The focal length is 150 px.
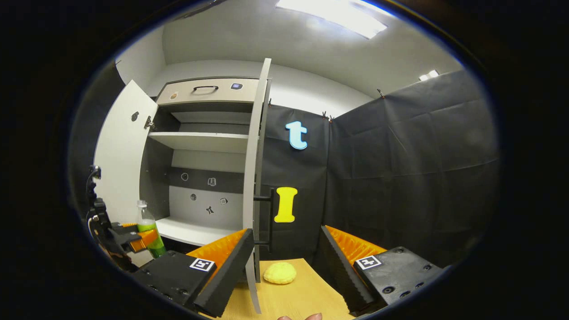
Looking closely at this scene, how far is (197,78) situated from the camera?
1.615 ft

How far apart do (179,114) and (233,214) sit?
65.8 centimetres

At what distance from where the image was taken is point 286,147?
1.18 meters

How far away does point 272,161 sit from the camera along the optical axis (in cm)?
110.4

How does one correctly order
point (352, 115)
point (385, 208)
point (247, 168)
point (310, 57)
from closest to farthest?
point (247, 168), point (385, 208), point (352, 115), point (310, 57)

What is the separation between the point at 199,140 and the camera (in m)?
0.52

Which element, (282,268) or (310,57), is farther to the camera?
(310,57)

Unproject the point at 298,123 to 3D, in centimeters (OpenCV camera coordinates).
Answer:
(12.7, -37.2, 125.0)

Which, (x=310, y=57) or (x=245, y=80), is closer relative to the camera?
(x=245, y=80)

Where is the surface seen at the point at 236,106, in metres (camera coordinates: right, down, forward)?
(-0.195, -0.251, 0.537)

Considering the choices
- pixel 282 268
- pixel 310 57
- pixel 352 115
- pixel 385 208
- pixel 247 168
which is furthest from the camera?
pixel 310 57

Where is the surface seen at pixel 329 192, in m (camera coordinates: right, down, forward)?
(0.379, 0.303, 1.139)

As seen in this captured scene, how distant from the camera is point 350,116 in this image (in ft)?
3.64

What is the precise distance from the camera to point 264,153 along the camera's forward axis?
1.09 metres

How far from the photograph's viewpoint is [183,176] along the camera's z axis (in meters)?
0.65

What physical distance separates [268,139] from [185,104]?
73.4 cm

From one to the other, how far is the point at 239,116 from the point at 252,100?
0.17 m

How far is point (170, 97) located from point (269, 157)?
2.726ft

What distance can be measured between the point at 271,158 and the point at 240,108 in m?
0.61

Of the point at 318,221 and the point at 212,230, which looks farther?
the point at 318,221

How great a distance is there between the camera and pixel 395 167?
2.123 feet

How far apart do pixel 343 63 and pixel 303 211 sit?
3.28 m

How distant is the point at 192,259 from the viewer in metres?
0.06
